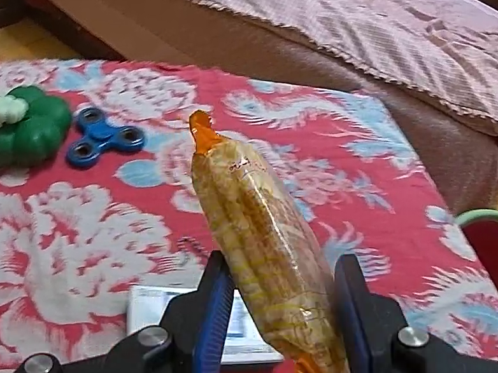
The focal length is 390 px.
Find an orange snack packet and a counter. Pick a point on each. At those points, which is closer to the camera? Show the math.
Orange snack packet: at (262, 245), depth ≈ 10.5 cm
Counter: at (38, 227), depth ≈ 23.5 cm
Compare the depths: 10.5 < 23.5
Closer to the camera: orange snack packet
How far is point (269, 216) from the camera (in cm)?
10.9
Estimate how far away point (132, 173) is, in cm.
30.2
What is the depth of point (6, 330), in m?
0.176
